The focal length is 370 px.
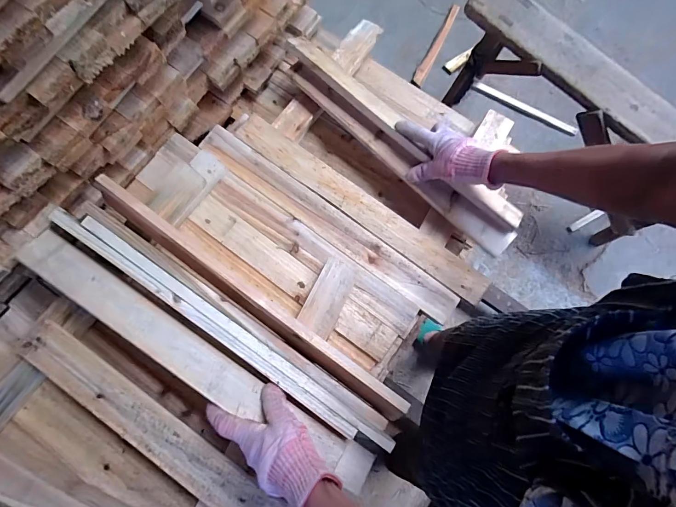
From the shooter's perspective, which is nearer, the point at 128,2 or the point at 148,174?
the point at 128,2

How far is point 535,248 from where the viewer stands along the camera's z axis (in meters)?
1.379

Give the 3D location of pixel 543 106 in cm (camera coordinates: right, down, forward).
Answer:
(83.0, -59.4, 148.8)

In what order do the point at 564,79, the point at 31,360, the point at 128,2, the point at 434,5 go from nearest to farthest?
the point at 128,2, the point at 31,360, the point at 564,79, the point at 434,5

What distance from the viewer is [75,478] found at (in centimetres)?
47.9

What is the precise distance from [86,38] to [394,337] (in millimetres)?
550

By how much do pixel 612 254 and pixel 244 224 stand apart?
1.415 metres

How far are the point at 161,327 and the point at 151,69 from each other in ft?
1.155

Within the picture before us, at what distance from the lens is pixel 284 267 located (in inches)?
22.91

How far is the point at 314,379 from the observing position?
467 mm

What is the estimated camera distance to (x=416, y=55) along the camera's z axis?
172.1cm

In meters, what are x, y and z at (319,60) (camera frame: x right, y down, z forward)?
(-0.031, -0.335, 0.637)

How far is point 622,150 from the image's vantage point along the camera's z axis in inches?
16.19

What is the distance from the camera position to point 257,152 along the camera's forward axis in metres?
0.621

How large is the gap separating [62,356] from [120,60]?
398 millimetres

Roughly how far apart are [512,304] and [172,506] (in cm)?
108.7

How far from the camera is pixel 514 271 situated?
1360 mm

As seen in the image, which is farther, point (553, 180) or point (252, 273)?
point (252, 273)

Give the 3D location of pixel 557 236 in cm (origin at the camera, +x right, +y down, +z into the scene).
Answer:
(82.3, -6.3, 138.2)

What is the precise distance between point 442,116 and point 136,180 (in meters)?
0.557

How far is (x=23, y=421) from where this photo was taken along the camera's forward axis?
515mm

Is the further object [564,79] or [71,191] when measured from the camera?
[564,79]

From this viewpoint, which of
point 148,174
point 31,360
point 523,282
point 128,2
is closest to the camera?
point 128,2
